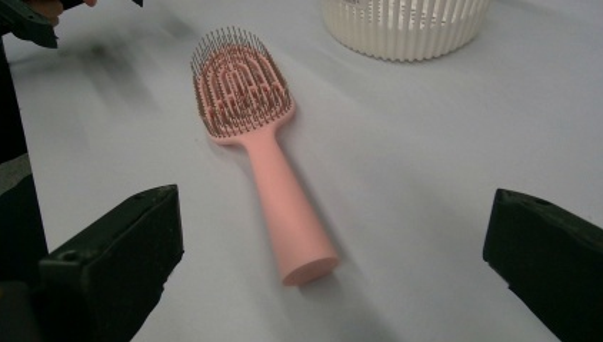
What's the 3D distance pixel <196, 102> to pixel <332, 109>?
4.8 in
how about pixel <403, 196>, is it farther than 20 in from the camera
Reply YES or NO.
NO
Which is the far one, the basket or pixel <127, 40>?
pixel <127, 40>
